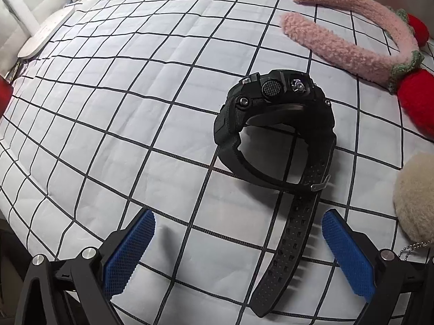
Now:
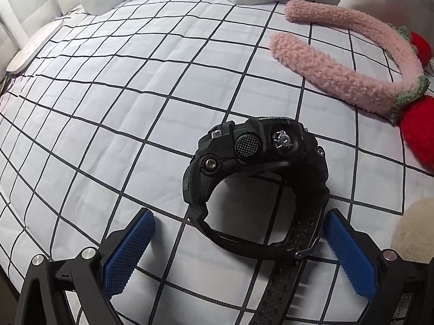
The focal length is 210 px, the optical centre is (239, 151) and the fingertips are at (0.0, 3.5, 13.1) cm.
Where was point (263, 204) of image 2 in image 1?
[280, 153]
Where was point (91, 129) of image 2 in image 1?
[118, 96]
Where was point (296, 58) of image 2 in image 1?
[303, 33]
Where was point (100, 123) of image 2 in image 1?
[127, 90]
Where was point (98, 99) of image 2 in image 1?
[123, 70]
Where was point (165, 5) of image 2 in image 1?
out of view
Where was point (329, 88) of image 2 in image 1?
[333, 59]
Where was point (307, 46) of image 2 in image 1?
[313, 24]
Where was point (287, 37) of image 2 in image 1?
[296, 16]
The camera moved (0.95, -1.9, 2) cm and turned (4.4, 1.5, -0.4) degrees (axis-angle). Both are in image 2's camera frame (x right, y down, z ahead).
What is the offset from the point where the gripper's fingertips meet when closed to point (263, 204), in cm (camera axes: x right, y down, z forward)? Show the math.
Same point in image 1: (280, 153)
Lens distortion: small
With the camera's turn undone = (280, 153) rotated by (-4.4, -1.5, 0.4) degrees = (274, 169)
Parallax in y = 169 - 204 = -35 px
Pixels from centre = 169 - 151 = 18 px
Depth = (focal length × move down - pixels from centre × move ahead) / parallax = (210 × (-1.9) - 18 × 2) / (-35) = (-399 - 36) / (-35) = -435 / (-35) = 12.4 cm
Right of the camera = (x - centre x) × depth / focal length = (263 - 239) × 12.4 / 210 = 1.4 cm
Down from the camera = (y - centre y) × depth / focal length = (204 - 151) × 12.4 / 210 = 3.1 cm
From the fingertips = (right, down, depth) - fingertips = (1.4, 3.1, 12.4) - (0.0, 3.5, 13.1) = (1.4, -0.4, -0.7) cm
Between the fingers? yes
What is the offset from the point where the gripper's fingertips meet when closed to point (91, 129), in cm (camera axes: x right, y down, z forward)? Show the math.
Same point in image 1: (118, 96)
Lens distortion: too large to triangulate
Depth ≈ 13.7 cm
Right of the camera ≈ -11.8 cm
Down from the camera ≈ -1.8 cm
From the fingertips = (right, down, depth) - fingertips = (-11.8, -1.8, 13.7) - (0.0, 3.5, 13.1) = (-11.8, -5.3, 0.6) cm
Between the fingers? no
